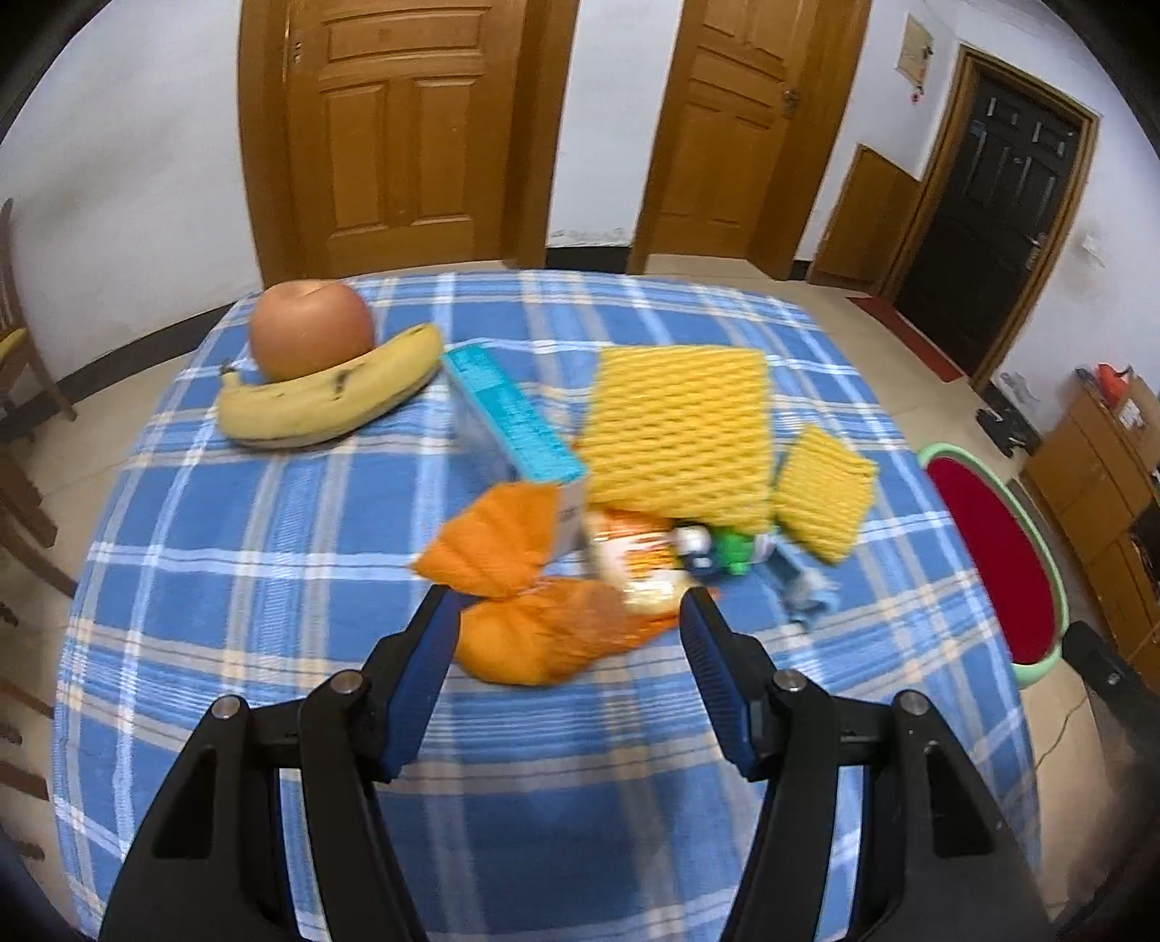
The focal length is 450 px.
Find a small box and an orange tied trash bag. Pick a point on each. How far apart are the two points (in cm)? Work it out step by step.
Small box: pixel (509, 440), depth ≈ 15.6 cm
Orange tied trash bag: pixel (537, 629), depth ≈ 13.8 cm
Difference across the image ≈ 6.3 cm
Depth difference = 15.6 - 13.8 = 1.8 cm
Total distance = √(difference across the image² + depth difference²) = √(6.3² + 1.8²) = 6.6 cm
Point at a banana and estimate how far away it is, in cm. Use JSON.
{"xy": [320, 406], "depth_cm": 18.7}
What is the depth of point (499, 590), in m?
0.141
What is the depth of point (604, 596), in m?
0.142
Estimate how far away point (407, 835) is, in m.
0.106
